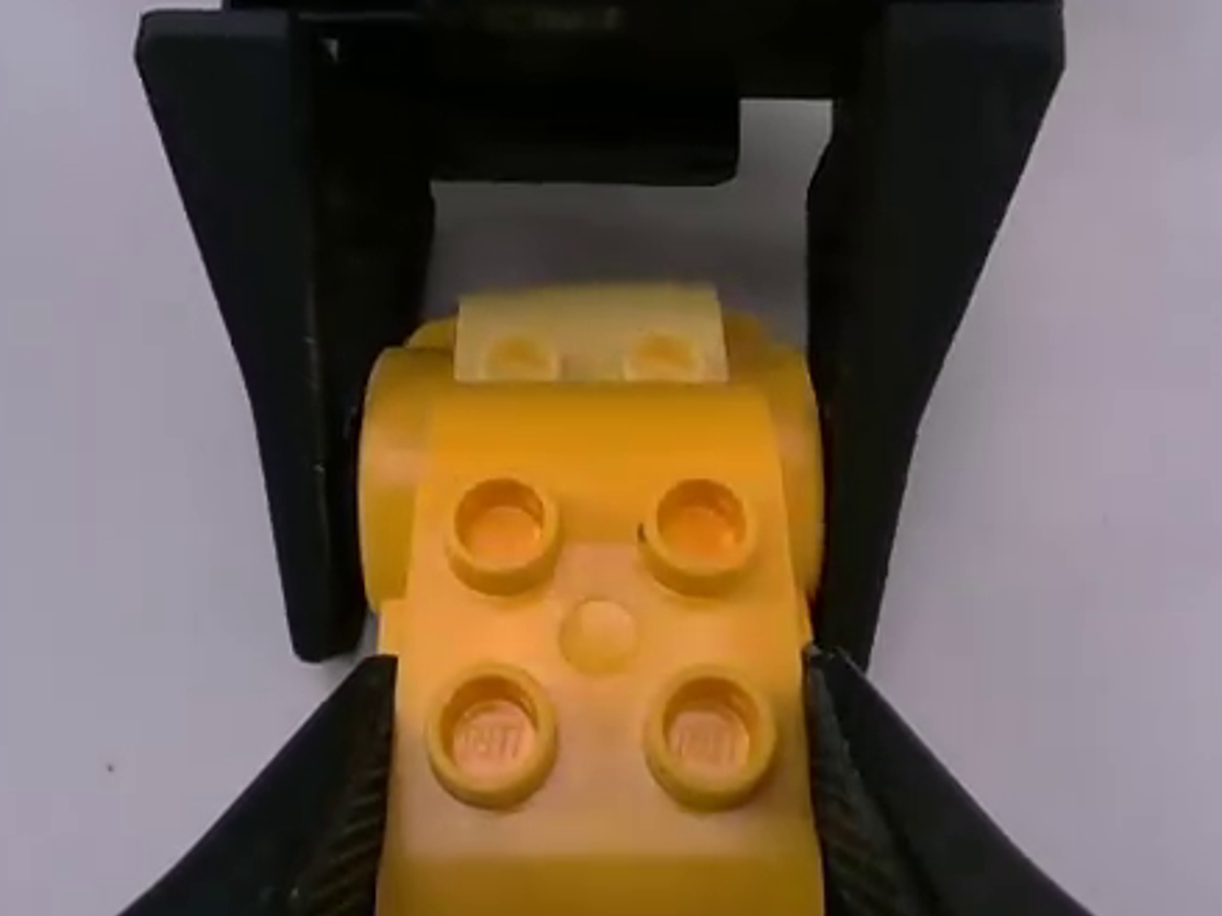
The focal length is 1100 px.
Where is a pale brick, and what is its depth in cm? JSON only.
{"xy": [588, 327], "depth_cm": 11.7}
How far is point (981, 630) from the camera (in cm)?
14.4
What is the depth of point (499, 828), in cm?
7.8
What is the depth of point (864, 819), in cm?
7.1
